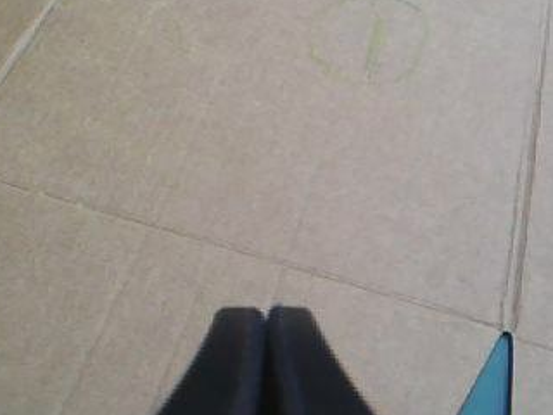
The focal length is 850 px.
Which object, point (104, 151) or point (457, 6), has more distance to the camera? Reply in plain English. Probably point (457, 6).
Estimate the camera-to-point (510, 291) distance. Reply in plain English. 25.7 cm or so.
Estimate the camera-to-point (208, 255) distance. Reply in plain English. It's 25.8 cm away.
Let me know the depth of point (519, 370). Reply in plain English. Roughly 24.2 cm.
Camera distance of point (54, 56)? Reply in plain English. The depth is 30.4 cm.
